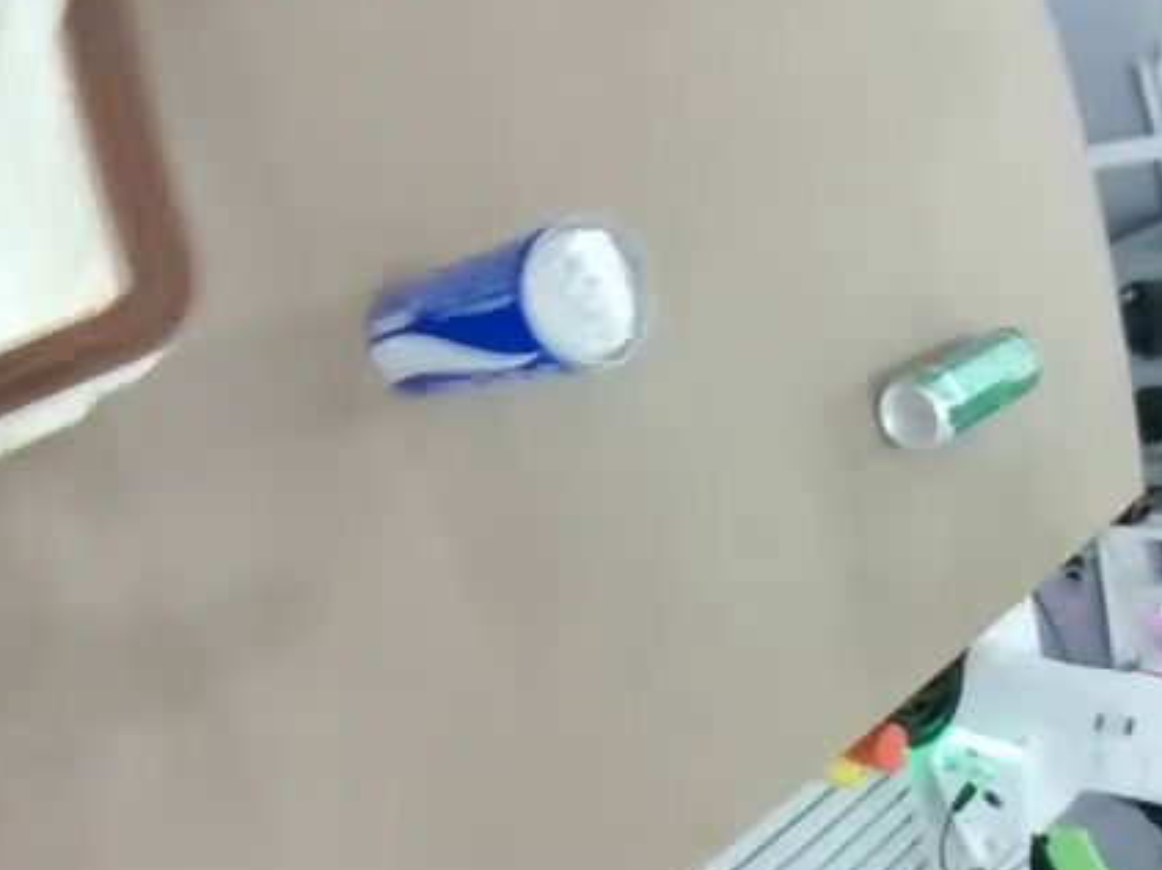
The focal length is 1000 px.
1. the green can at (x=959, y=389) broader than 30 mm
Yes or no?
Yes
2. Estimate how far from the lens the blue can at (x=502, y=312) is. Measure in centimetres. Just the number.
32.0
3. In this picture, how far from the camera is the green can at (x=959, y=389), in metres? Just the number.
0.605
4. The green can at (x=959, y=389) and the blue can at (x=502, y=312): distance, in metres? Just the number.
0.368
